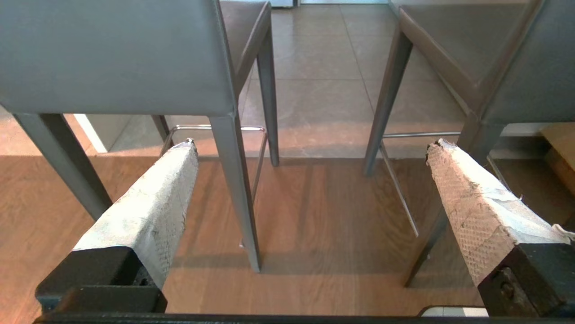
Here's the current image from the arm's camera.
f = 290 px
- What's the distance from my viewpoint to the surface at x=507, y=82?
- 39.1 centimetres
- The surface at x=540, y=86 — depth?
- 39.2 centimetres
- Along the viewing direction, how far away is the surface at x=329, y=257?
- 86.8 centimetres
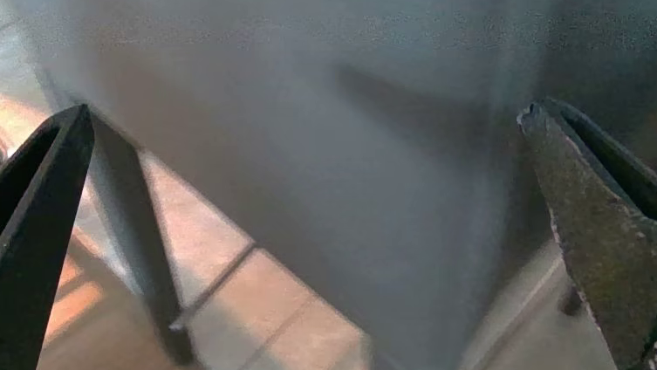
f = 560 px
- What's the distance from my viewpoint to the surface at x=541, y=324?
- 84.5 centimetres
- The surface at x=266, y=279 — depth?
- 89.8 centimetres
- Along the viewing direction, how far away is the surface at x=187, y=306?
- 85.3 centimetres
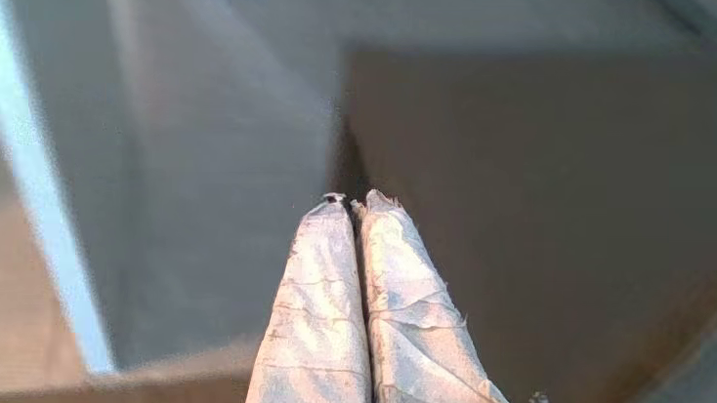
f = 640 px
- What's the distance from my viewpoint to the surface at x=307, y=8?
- 185.0 centimetres
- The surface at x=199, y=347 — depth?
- 99.0 centimetres
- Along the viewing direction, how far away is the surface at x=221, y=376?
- 95.7 centimetres
